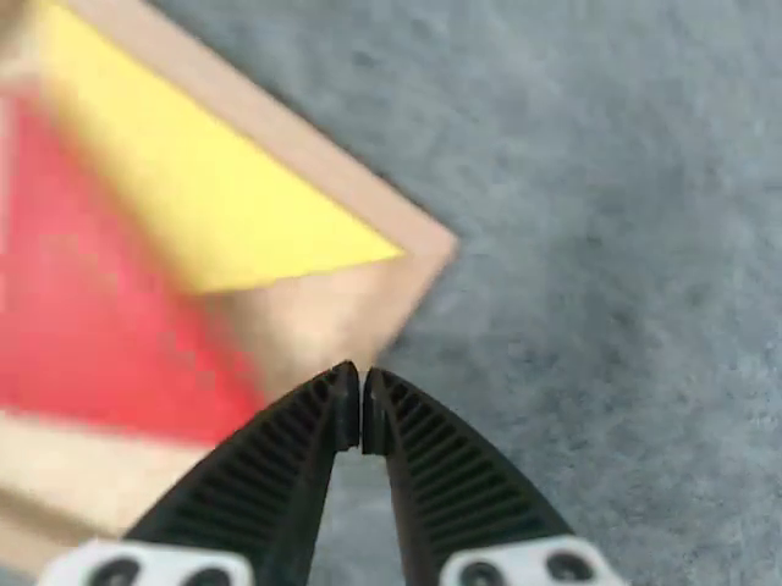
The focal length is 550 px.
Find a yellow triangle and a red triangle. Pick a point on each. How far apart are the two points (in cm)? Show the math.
Yellow triangle: at (235, 220), depth ~ 14.2 cm
Red triangle: at (104, 348), depth ~ 13.5 cm
Offset across the image ~ 4.4 cm
Depth offset = 14.2 - 13.5 = 0.7 cm
Distance = sqrt(offset across the image**2 + depth offset**2) = sqrt(4.4**2 + 0.7**2) = 4.5 cm
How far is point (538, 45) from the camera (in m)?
0.153
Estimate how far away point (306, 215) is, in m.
0.145
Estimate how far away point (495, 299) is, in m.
0.162
